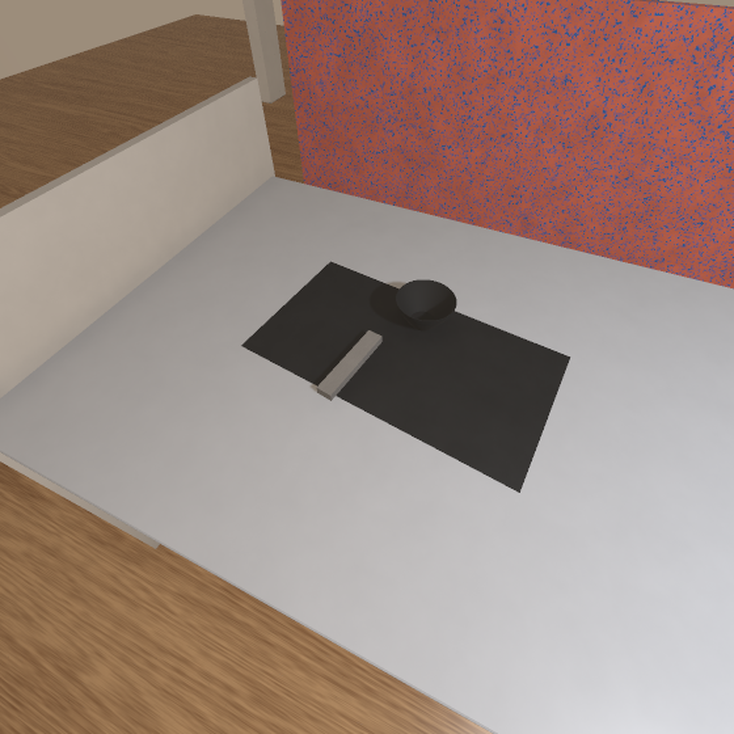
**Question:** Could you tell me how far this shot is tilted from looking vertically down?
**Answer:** 38°

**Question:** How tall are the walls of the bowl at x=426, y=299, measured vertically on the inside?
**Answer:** 2.0 in

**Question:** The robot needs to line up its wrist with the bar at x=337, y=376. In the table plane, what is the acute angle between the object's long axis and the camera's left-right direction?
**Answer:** 56°

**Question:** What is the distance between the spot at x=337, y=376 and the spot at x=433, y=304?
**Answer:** 9.0 in

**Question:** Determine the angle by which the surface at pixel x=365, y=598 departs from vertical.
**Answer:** 90°

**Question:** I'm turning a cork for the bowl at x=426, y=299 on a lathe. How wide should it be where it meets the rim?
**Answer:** 3.9 in

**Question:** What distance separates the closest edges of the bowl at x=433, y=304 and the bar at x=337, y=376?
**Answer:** 1.9 in

